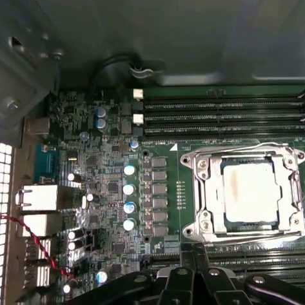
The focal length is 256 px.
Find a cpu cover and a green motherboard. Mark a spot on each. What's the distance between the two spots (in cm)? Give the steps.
Cpu cover: pixel (294, 190), depth ≈ 19.7 cm
Green motherboard: pixel (162, 144), depth ≈ 20.7 cm
Difference in the image plane ≈ 10.9 cm
Depth difference = 20.7 - 19.7 = 1.0 cm
Total distance = sqrt(difference in the image plane^2 + depth difference^2) = sqrt(10.9^2 + 1.0^2) = 10.9 cm
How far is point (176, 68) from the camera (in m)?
0.198
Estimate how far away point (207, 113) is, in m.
0.210
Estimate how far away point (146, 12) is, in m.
0.137
